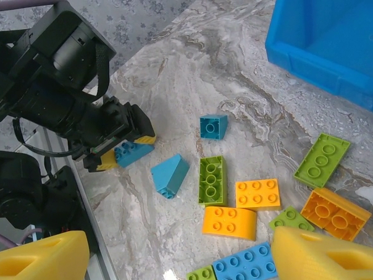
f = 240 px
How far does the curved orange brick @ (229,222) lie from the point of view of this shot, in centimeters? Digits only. 27.2
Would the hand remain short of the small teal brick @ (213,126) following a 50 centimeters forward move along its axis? No
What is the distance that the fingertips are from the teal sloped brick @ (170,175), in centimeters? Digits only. 23.0
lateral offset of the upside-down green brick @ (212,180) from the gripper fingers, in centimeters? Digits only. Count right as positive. 4.5
